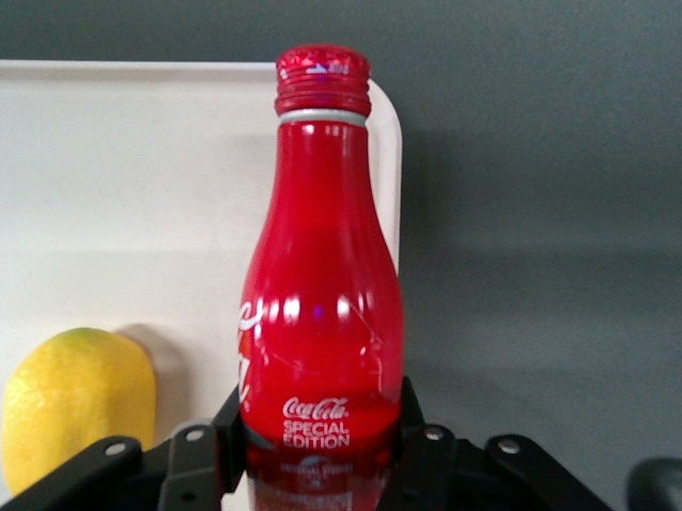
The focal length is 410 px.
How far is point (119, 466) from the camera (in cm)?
9.5
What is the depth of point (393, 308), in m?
0.112
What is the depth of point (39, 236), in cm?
19.7
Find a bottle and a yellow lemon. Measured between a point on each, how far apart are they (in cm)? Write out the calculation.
Bottle: at (321, 314), depth ≈ 10.2 cm
Yellow lemon: at (83, 389), depth ≈ 15.2 cm
Gap across the image ≈ 9.8 cm
Depth gap = 15.2 − 10.2 = 5.0 cm
Distance = √(gap across the image² + depth gap²) = √(9.8² + 5.0²) = 11.0 cm
